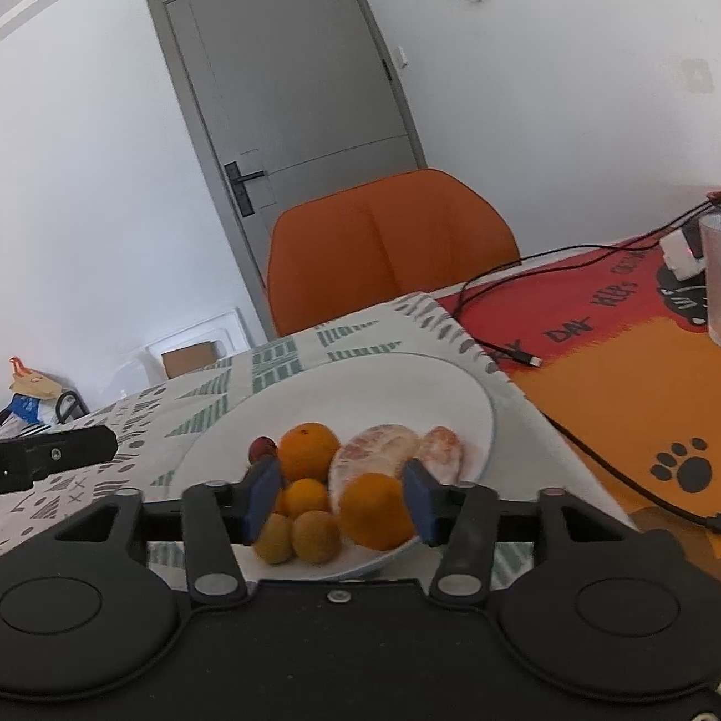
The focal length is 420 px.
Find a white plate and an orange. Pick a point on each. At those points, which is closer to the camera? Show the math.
White plate: pixel (421, 394), depth ≈ 27.9 cm
Orange: pixel (306, 449), depth ≈ 24.8 cm
Compare the depths: 24.8 < 27.9
Closer to the camera: orange
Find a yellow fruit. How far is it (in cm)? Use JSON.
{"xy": [273, 547], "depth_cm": 19.8}
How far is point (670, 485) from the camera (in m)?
0.166
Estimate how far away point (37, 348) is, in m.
1.653
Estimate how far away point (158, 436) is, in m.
0.405
